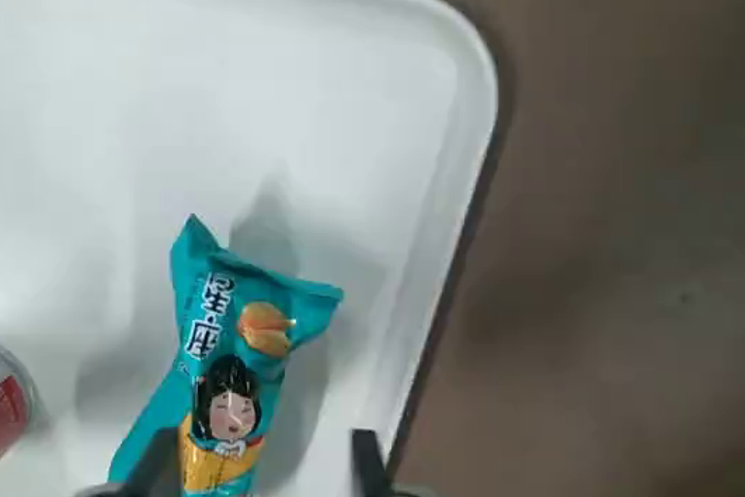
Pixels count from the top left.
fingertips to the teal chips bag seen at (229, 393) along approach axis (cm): 1.3
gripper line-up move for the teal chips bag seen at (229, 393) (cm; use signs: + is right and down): (-1.3, -1.2)
